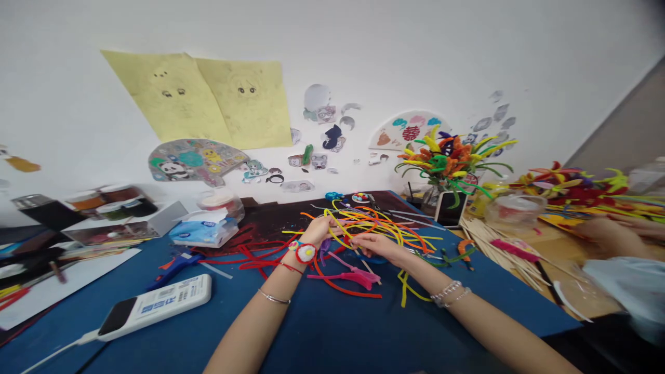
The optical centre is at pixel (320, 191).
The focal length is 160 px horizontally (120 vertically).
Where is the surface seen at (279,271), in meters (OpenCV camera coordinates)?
(-0.068, 0.177, 0.272)

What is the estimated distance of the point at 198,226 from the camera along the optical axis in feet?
1.505

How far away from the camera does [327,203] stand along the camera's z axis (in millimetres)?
674

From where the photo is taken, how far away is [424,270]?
0.986ft

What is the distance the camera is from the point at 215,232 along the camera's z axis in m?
0.439

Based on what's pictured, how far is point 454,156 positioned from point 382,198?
1.074 ft

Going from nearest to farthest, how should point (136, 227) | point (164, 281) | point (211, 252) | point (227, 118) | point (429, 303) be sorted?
point (429, 303), point (164, 281), point (211, 252), point (227, 118), point (136, 227)

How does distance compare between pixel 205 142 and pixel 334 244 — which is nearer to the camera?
pixel 334 244

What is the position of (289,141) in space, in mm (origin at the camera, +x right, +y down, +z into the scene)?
(-108, -231, 575)

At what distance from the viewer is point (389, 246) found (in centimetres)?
34.7

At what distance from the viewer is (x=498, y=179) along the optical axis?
56.9cm

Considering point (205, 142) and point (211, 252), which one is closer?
point (211, 252)

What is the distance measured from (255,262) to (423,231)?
0.480 metres

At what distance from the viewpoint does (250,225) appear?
0.544 metres

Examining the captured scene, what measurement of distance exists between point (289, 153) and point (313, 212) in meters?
0.302

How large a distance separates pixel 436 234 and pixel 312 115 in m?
0.614

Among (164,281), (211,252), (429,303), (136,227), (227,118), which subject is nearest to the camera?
(429,303)

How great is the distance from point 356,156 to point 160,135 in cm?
66.6

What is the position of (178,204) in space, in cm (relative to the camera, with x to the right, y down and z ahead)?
(-57.3, 7.5, 66.3)

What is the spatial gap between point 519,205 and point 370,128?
55.4 centimetres

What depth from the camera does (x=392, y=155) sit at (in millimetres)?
673

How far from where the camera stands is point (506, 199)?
49.1cm

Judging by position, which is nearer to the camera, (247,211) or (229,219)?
(229,219)
